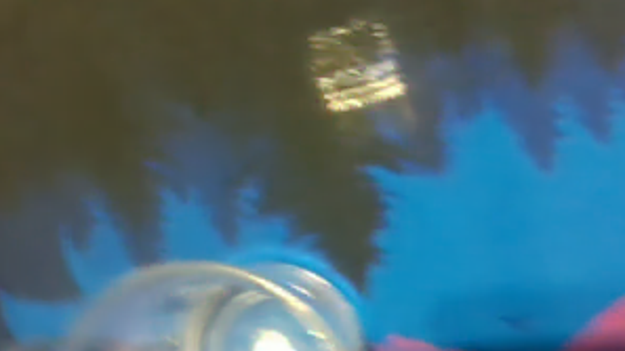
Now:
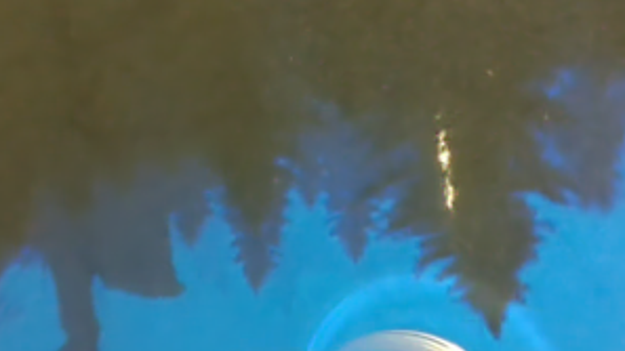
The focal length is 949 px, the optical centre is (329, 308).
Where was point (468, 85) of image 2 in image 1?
[304, 79]
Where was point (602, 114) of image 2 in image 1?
[424, 90]
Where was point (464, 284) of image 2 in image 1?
[328, 255]
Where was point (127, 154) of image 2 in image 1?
[12, 180]
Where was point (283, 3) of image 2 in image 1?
[129, 25]
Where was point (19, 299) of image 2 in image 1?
out of view
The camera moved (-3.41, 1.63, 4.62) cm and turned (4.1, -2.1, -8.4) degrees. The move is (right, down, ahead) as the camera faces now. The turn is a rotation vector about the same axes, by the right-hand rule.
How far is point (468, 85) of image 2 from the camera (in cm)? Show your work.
Same point in image 1: (304, 79)
Lens distortion: small
Corrected for the turn = (304, 79) rotated by (-4.1, 2.1, 8.4) degrees = (367, 151)
Parallax in x = 367 - 468 = -101 px
Pixels from centre = 367 - 329 = 38 px
Depth = (focal length * move right - pixels from centre * move ahead) / parallax = (949 * (-3.41) - 38 * 4.62) / (-101) = (-3236.09 - 175.56) / (-101) = -3411.65 / (-101) = 33.8 cm
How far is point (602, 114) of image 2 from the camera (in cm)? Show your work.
Same point in image 1: (424, 90)
Lens distortion: small
Corrected for the turn = (424, 90) rotated by (-4.1, 2.1, 8.4) degrees = (483, 178)
Parallax in x = 483 - 602 = -119 px
Pixels from centre = 483 - 329 = 154 px
Depth = (focal length * move right - pixels from centre * move ahead) / parallax = (949 * (-3.41) - 154 * 4.62) / (-119) = (-3236.09 - 711.48) / (-119) = -3947.57 / (-119) = 33.2 cm
